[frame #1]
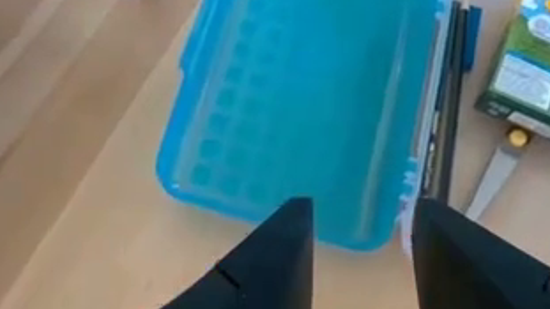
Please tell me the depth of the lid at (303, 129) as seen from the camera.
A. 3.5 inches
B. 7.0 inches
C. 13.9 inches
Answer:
C
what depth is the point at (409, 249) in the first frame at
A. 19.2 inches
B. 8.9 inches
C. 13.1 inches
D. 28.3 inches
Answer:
C
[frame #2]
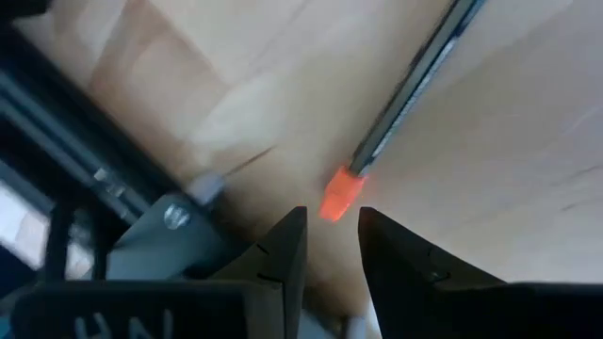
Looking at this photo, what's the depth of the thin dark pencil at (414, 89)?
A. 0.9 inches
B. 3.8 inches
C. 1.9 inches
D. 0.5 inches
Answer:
B
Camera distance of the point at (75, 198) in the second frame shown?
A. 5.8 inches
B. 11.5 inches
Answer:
A
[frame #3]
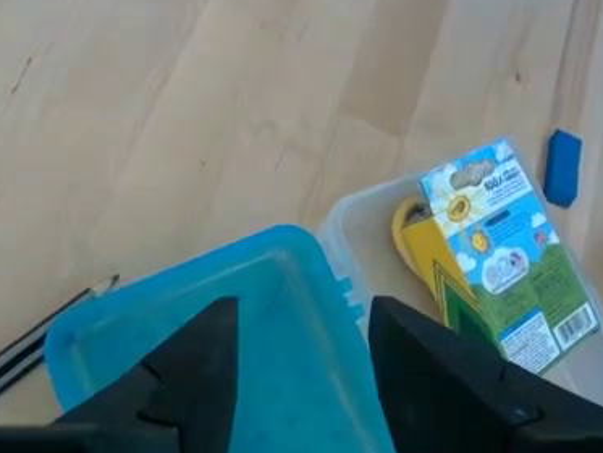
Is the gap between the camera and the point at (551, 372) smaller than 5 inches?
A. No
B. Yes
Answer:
A
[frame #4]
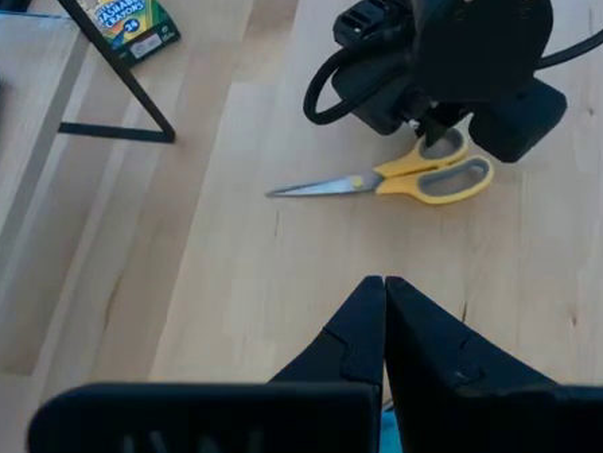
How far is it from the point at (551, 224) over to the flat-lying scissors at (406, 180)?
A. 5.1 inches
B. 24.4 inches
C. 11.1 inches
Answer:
A
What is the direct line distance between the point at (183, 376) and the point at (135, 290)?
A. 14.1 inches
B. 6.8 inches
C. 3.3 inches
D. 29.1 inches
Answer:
C
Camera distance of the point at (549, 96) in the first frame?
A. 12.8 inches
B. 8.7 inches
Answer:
A
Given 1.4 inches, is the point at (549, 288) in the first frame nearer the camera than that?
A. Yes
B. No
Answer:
B
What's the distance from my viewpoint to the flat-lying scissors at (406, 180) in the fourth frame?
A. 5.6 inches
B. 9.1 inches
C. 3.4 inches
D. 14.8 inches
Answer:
D
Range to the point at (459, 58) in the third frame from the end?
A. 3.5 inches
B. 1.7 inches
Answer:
A
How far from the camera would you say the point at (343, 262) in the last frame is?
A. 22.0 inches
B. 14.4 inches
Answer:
B
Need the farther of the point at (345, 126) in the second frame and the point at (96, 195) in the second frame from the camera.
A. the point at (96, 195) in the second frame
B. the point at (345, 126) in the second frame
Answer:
A
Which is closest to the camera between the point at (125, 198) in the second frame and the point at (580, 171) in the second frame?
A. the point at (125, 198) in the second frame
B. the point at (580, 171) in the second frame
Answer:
B
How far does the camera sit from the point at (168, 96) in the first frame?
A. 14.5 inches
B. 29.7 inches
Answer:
A
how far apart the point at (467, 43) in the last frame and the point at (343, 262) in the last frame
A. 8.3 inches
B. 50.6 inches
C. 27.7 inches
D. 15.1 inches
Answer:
A
